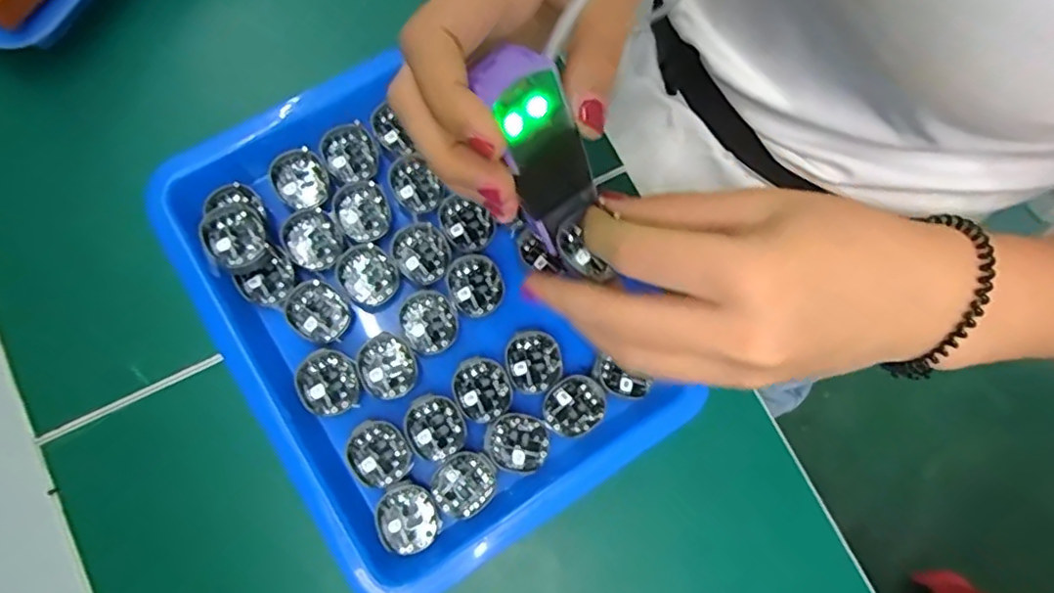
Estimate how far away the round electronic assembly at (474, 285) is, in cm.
28.4
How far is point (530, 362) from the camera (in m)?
0.276
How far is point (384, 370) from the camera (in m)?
0.269
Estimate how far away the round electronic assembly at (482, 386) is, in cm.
27.2
